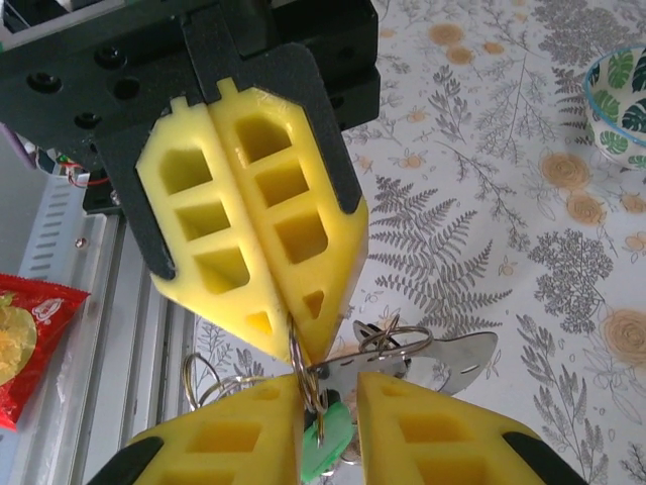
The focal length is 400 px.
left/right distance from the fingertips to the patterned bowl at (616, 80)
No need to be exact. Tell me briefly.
256 millimeters right.
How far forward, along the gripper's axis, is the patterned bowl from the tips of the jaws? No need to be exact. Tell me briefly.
Something like 298 millimeters.
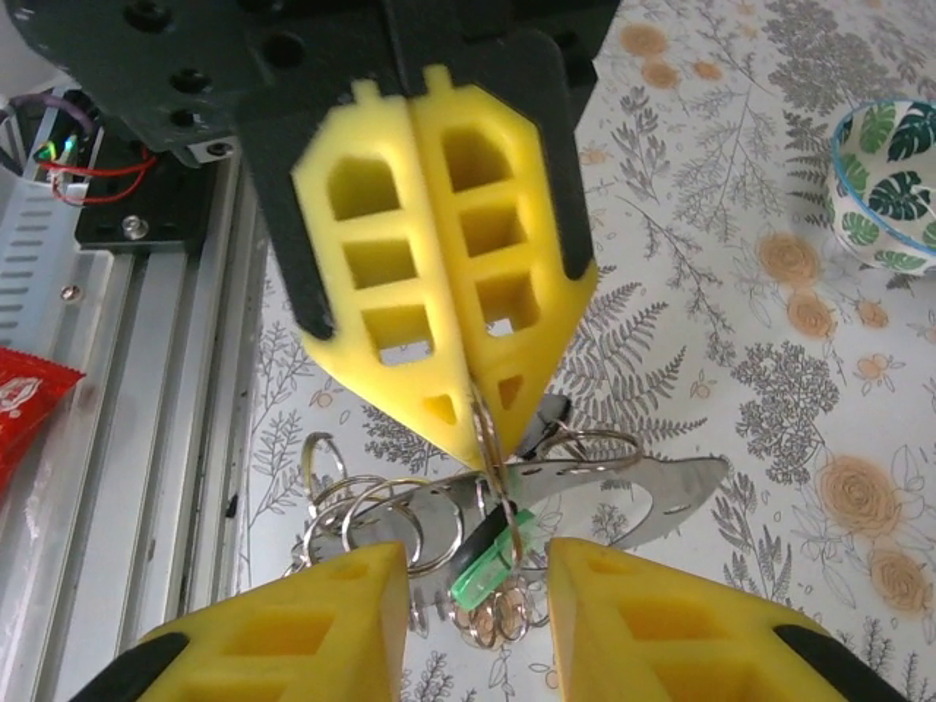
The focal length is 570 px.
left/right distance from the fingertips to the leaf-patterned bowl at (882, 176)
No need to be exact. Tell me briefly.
271 millimeters right.
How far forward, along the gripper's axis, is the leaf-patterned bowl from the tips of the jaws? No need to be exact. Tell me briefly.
Something like 314 millimeters.
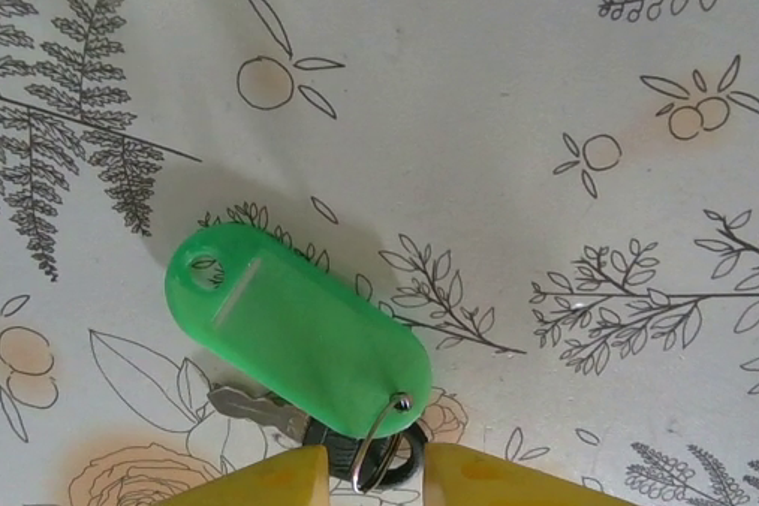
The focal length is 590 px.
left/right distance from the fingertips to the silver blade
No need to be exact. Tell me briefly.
20 millimeters left.
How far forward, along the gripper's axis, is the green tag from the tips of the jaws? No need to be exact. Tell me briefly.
Something like 14 millimeters.
